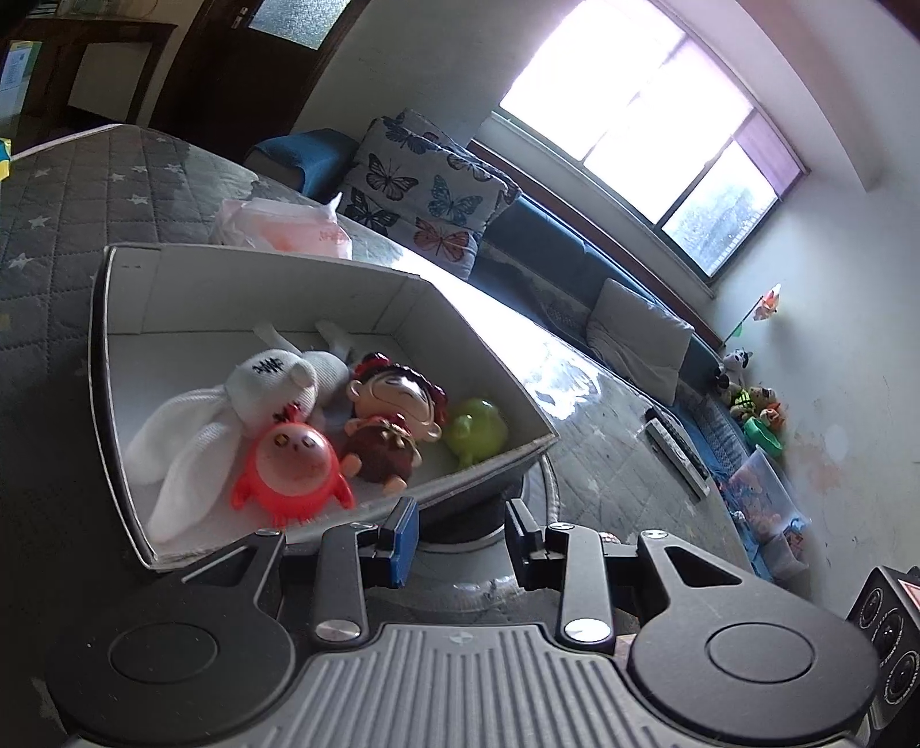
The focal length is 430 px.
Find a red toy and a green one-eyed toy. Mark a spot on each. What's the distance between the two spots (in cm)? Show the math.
Red toy: at (292, 473), depth ≈ 18.0 cm
Green one-eyed toy: at (477, 430), depth ≈ 30.1 cm
Offset across the image ≈ 8.8 cm
Depth offset = 30.1 − 18.0 = 12.1 cm
Total distance = √(offset across the image² + depth offset²) = √(8.8² + 12.1²) = 15.0 cm
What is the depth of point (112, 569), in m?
0.13
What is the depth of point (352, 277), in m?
0.32
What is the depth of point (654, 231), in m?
2.50
